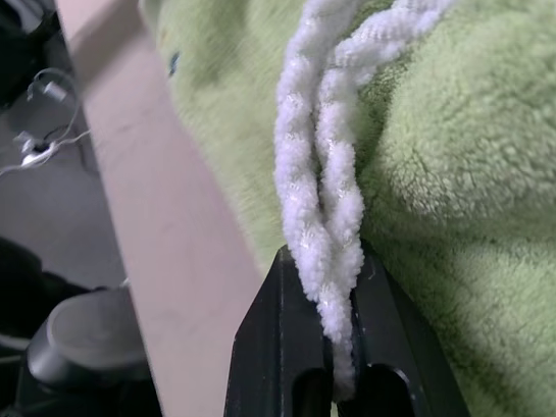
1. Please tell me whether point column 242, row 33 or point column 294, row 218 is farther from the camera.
Point column 242, row 33
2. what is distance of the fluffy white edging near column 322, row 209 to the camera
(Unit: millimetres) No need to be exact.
73 mm
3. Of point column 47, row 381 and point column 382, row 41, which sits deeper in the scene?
Point column 47, row 381
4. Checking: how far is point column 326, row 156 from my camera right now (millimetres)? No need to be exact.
76 mm
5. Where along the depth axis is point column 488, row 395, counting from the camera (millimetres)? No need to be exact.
74 mm
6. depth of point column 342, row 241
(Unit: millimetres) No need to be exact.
70 mm
